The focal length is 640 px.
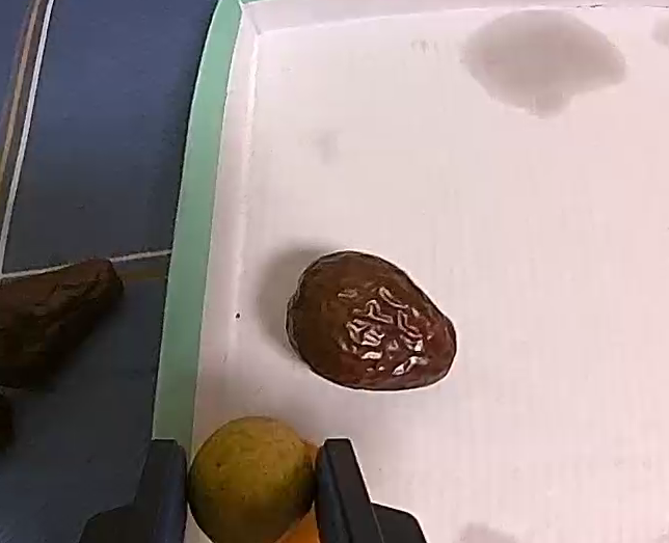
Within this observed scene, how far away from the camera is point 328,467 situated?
0.105 m

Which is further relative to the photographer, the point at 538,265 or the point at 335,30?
the point at 335,30

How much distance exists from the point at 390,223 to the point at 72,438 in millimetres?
121

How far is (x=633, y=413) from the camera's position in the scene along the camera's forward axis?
0.519ft

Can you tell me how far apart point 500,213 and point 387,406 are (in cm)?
6.7

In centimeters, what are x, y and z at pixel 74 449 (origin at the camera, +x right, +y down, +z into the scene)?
(-8.1, 5.7, 18.4)

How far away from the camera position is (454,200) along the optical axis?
194 mm

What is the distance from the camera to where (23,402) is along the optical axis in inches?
7.64

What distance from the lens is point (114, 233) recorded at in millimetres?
215

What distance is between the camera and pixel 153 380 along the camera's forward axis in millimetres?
189

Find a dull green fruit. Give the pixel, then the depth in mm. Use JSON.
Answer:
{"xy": [252, 480], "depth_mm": 109}

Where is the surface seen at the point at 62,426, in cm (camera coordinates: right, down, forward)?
(-8.7, 5.0, 18.8)

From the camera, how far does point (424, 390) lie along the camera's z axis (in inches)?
6.77

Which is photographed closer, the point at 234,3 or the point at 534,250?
the point at 534,250

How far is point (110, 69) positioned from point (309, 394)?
165mm

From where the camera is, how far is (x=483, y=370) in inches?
6.75

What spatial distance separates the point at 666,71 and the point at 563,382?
12.1cm
